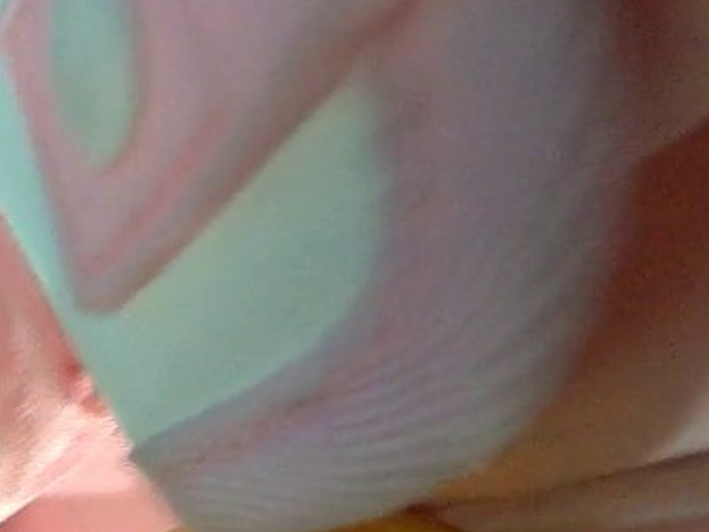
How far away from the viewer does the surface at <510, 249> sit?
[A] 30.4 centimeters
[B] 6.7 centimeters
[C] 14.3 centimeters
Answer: B
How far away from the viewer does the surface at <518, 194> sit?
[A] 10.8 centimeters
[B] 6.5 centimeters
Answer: B
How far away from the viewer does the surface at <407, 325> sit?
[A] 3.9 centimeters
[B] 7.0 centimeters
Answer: B
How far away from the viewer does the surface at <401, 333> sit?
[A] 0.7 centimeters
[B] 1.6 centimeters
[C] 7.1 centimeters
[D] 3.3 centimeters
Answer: C
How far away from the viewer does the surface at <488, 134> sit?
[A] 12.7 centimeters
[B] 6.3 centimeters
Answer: B
